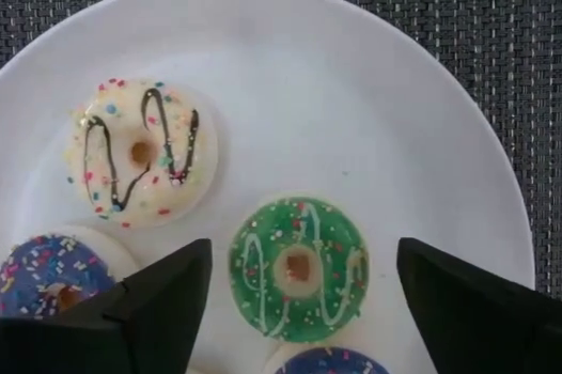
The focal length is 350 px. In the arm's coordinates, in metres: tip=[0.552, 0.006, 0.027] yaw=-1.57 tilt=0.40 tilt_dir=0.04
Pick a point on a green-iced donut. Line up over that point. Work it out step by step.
Green-iced donut: at (298, 266)
Spot straight below the gripper: (308, 256)
Error right in the picture ≈ -0.003 m
Error up in the picture ≈ -0.003 m
Picture right, in the arm's axes = (cos(yaw), sin(yaw)) = (cos(-1.57), sin(-1.57)) = (0.001, -1.000)
Picture up, in the arm's axes = (-sin(yaw), cos(yaw)) = (1.000, 0.001)
Move = error right * picture right + error up * picture up = -0.003 * (0.001, -1.000) + (-0.003) * (1.000, 0.001) = (-0.003, 0.003) m
New position = tip + move = (0.552, 0.006) + (-0.003, 0.003) = (0.549, 0.009) m
Length of the move = sqrt((-0.003)^2 + 0.003^2) = 0.004 m
Already lined up (within 0.02 m)? 0.004 < 0.02, so yes
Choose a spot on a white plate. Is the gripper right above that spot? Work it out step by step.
White plate: at (423, 127)
Spot straight below the gripper: (308, 256)
Error right in the picture ≈ 0.040 m
Error up in the picture ≈ 0.043 m
Picture right, in the arm's axes = (cos(yaw), sin(yaw)) = (cos(-1.57), sin(-1.57)) = (0.001, -1.000)
Picture up, in the arm's axes = (-sin(yaw), cos(yaw)) = (1.000, 0.001)
Move = error right * picture right + error up * picture up = 0.040 * (0.001, -1.000) + 0.043 * (1.000, 0.001) = (0.043, -0.040) m
New position = tip + move = (0.552, 0.006) + (0.043, -0.040) = (0.595, -0.034) m
Length of the move = sqrt(0.043^2 + (-0.040)^2) = 0.059 m
Lined up (within 0.02 m)? 0.059 >= 0.02, so no
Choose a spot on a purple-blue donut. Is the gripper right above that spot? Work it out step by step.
Purple-blue donut: at (47, 283)
Spot straight below the gripper: (308, 256)
Error right in the picture ≈ -0.084 m
Error up in the picture ≈ -0.009 m
Picture right, in the arm's axes = (cos(yaw), sin(yaw)) = (cos(-1.57), sin(-1.57)) = (0.001, -1.000)
Picture up, in the arm's axes = (-sin(yaw), cos(yaw)) = (1.000, 0.001)
Move = error right * picture right + error up * picture up = -0.084 * (0.001, -1.000) + (-0.009) * (1.000, 0.001) = (-0.009, 0.084) m
New position = tip + move = (0.552, 0.006) + (-0.009, 0.084) = (0.543, 0.090) m
Length of the move = sqrt((-0.009)^2 + 0.084^2) = 0.084 m
Lined up (within 0.02 m)? 0.084 >= 0.02, so no
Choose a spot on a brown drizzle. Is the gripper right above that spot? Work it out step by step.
Brown drizzle: at (189, 147)
Spot straight below the gripper: (308, 256)
Error right in the picture ≈ -0.037 m
Error up in the picture ≈ 0.034 m
Picture right, in the arm's axes = (cos(yaw), sin(yaw)) = (cos(-1.57), sin(-1.57)) = (0.001, -1.000)
Picture up, in the arm's axes = (-sin(yaw), cos(yaw)) = (1.000, 0.001)
Move = error right * picture right + error up * picture up = -0.037 * (0.001, -1.000) + 0.034 * (1.000, 0.001) = (0.034, 0.037) m
New position = tip + move = (0.552, 0.006) + (0.034, 0.037) = (0.586, 0.043) m
Length of the move = sqrt(0.034^2 + 0.037^2) = 0.050 m
Lined up (within 0.02 m)? 0.050 >= 0.02, so no
